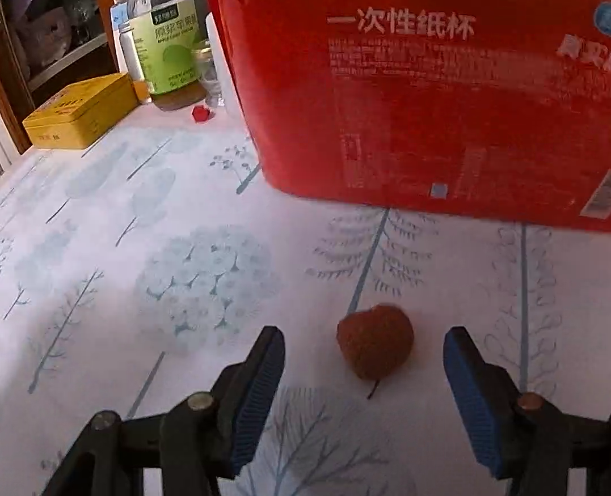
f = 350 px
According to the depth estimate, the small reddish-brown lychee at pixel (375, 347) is 123 mm from the camera.
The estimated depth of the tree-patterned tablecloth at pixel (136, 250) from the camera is 210 mm.
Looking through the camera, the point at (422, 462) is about 111 mm away.
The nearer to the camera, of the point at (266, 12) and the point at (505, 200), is the point at (266, 12).
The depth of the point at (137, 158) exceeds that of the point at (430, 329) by 140 mm.
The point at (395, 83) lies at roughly 127 mm from the camera.
